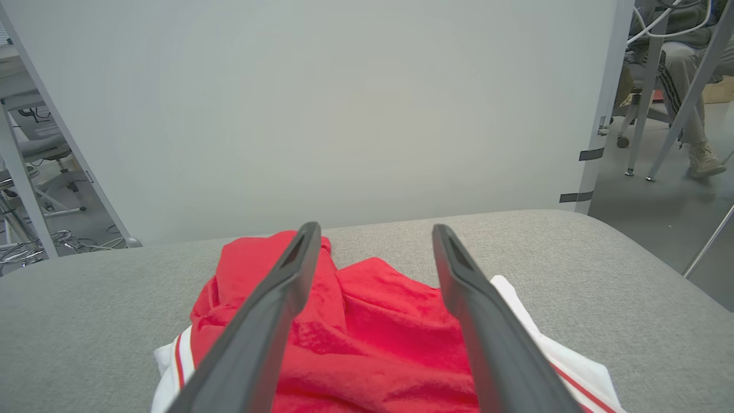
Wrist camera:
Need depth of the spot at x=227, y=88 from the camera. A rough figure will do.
0.57 m
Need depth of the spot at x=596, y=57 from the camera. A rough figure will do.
0.47 m
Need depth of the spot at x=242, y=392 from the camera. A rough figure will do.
0.05 m
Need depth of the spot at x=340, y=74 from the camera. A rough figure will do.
0.53 m
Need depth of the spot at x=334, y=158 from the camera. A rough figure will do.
0.62 m
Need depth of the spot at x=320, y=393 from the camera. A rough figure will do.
0.18 m
